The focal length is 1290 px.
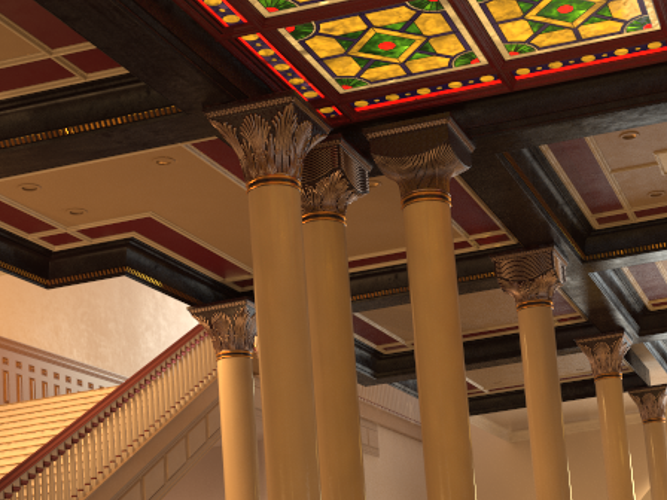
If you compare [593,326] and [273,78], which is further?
[593,326]

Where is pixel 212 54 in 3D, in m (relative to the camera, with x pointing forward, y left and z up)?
(8.96, 0.76, 1.24)

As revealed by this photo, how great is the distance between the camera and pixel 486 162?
1054cm

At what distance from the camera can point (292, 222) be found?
9.14 m

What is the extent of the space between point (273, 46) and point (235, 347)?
5.26 m

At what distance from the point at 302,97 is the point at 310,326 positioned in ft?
5.50

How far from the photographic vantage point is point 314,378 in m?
9.60

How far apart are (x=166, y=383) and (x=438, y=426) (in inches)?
319

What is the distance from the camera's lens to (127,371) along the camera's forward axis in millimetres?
23616

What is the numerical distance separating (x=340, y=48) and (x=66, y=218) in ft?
12.9

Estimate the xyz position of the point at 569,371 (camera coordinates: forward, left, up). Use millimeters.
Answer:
(19896, -3646, -1851)

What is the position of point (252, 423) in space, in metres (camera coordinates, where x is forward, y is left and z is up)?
(13.63, 0.80, -1.79)

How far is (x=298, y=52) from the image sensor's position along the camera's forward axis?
30.4 ft

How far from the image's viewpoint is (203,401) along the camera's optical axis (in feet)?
57.2

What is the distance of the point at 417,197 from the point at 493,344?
803 centimetres

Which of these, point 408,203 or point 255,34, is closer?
point 255,34

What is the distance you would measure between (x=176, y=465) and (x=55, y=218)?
529 cm

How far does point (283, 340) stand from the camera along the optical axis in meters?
8.84

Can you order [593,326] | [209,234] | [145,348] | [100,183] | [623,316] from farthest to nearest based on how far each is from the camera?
[145,348] > [593,326] > [623,316] > [209,234] > [100,183]

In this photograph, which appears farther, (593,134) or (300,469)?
(593,134)

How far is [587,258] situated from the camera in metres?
13.3

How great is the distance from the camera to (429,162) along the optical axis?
9.67m

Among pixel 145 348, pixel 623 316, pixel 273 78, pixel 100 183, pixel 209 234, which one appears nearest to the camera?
pixel 273 78
